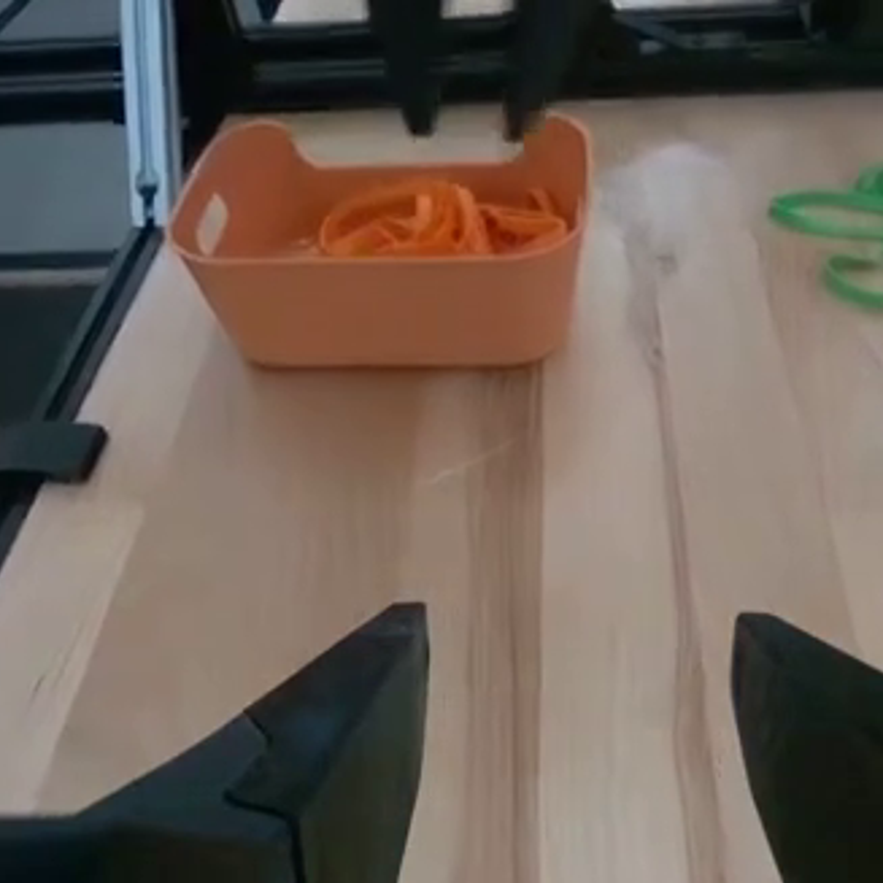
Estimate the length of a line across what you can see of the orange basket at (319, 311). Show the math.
Physical size ~ 15.0 cm
Edge pixels: (177, 249), (581, 238)
Apparent size = sqrt((581 - 177)**2 + (249 - 238)**2) = 404 px
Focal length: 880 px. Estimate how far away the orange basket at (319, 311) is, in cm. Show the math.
Depth = focal length * physical size / apparent size = 880 * 15.0 / 404 = 32.7 cm
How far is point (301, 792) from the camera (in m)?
0.061
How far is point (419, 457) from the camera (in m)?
0.317
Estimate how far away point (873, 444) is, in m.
0.308
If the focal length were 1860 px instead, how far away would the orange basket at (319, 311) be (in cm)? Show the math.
Depth = focal length * physical size / apparent size = 1860 * 15.0 / 404 = 69.1 cm
